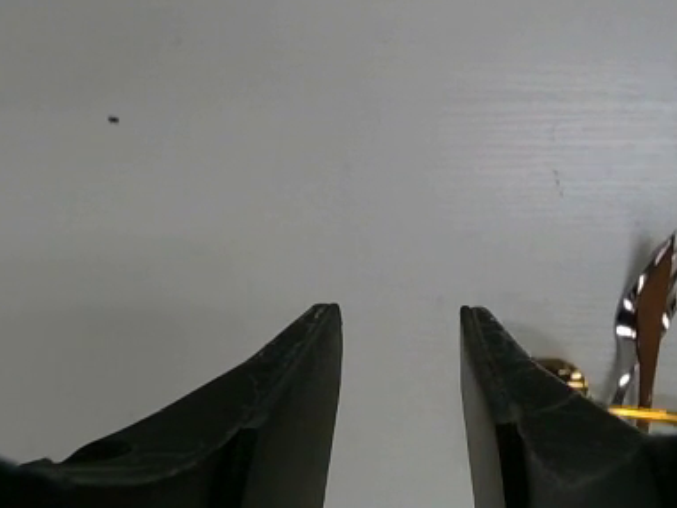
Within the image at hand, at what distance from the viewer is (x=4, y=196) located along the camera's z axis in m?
0.34

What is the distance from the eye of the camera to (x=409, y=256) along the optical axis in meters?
0.33

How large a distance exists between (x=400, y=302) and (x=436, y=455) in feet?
0.25

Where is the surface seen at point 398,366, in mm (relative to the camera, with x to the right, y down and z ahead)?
(30, 54, 335)

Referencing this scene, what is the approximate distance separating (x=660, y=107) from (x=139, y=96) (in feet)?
0.81

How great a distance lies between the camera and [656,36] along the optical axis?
318mm

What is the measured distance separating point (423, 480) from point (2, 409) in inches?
7.94

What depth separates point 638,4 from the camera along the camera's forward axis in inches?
12.51

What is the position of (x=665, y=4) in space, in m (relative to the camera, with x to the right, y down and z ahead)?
(0.158, -0.121, 0.317)

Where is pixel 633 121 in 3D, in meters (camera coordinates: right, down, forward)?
(0.143, -0.064, 0.321)

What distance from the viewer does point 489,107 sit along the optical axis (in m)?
0.33

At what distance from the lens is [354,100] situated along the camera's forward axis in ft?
1.08

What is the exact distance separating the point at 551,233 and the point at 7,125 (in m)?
0.26

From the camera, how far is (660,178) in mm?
322

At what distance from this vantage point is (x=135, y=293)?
33.9cm

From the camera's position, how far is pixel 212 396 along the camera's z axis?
0.10 m

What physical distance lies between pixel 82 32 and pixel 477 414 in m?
0.29

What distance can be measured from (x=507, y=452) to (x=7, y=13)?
0.34 meters
